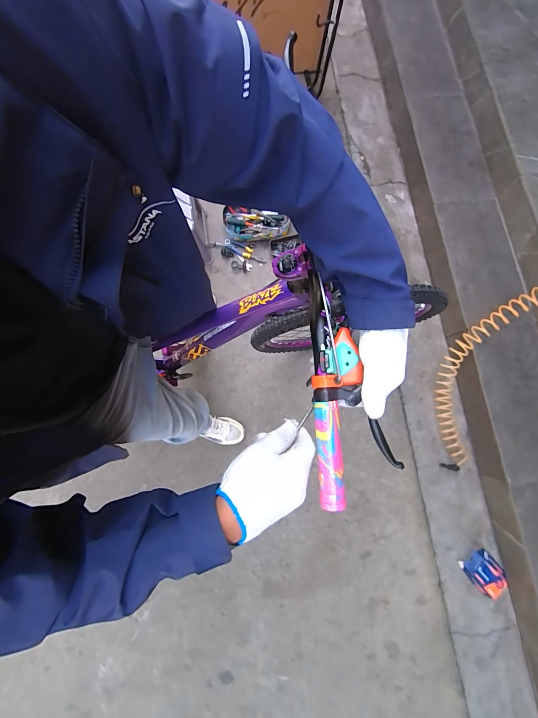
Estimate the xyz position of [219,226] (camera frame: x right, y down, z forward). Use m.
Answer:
(-0.225, -0.625, 1.434)

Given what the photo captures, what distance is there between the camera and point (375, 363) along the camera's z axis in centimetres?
40.2

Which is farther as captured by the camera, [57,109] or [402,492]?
[402,492]

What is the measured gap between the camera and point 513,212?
1.223m

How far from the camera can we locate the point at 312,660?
47.49 inches

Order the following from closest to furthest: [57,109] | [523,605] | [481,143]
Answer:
1. [57,109]
2. [523,605]
3. [481,143]

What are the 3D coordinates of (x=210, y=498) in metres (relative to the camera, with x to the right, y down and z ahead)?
(-0.061, 0.144, 0.354)

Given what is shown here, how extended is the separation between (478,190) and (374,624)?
1809 millimetres

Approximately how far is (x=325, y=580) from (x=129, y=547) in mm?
1175

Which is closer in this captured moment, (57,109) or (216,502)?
(57,109)

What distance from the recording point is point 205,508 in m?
0.348

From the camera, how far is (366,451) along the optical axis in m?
1.354

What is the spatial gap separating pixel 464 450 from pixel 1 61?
157.7 centimetres

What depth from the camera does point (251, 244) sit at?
1.423m

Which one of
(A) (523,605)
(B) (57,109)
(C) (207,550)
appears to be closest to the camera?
(B) (57,109)

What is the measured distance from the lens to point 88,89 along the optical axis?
0.180 meters

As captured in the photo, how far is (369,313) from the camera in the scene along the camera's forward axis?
0.387 meters

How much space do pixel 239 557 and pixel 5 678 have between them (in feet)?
2.666

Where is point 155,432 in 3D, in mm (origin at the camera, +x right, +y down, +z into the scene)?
(-248, 154, 730)

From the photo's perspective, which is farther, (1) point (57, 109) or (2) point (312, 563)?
(2) point (312, 563)

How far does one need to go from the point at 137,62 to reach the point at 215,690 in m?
1.678

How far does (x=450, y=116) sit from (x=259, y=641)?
7.687 ft

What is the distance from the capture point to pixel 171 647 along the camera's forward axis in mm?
1238
